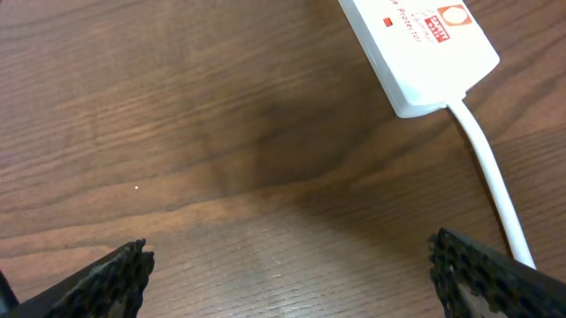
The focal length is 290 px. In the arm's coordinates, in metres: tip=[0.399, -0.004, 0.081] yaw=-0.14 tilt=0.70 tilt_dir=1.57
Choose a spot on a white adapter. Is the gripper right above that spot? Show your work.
White adapter: pixel (429, 51)
Going straight down, the gripper lands at: (296, 250)
Error right in the image ≈ 0.082 m
Error up in the image ≈ 0.116 m
Image right, in the arm's axes = (cos(yaw), sin(yaw)) = (cos(-0.14), sin(-0.14)) = (0.990, -0.140)
Image up, in the arm's axes = (-sin(yaw), cos(yaw)) = (0.140, 0.990)
Move = error right × image right + error up × image up = 0.082 × (0.990, -0.140) + 0.116 × (0.140, 0.990) = (0.097, 0.103) m
Target = tip + move = (0.399, -0.004) + (0.097, 0.103) = (0.496, 0.099) m
Length of the move = √(0.097² + 0.103²) = 0.141 m
Lined up (within 0.02 m)? 0.141 ≥ 0.02, so no
